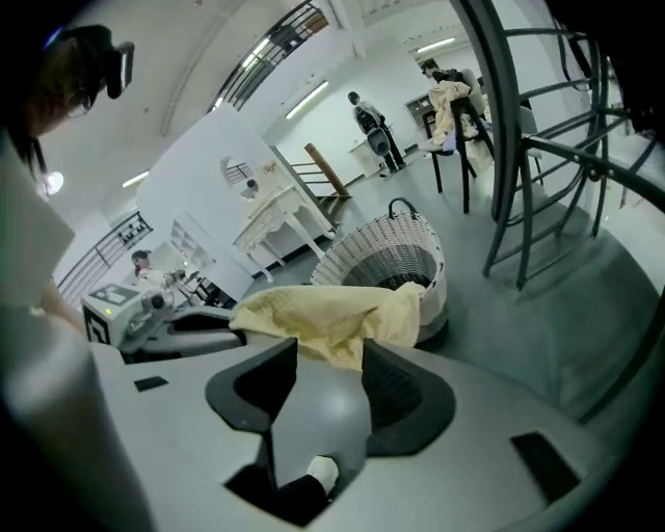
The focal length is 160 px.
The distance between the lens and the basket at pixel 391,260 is 0.7 metres.
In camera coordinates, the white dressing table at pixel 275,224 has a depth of 1.4 metres.
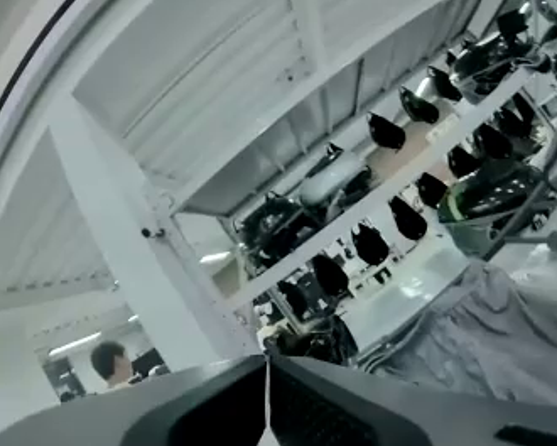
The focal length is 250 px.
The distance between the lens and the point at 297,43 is 2.1 metres.
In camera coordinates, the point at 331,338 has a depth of 0.8 metres.
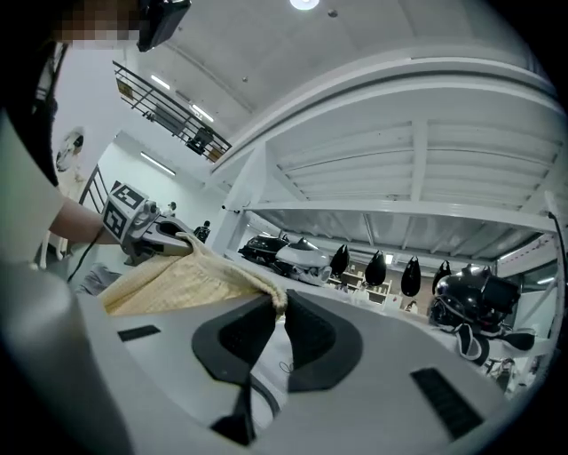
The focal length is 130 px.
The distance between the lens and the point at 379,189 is 1.8 metres.
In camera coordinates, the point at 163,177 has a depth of 3.1 metres.
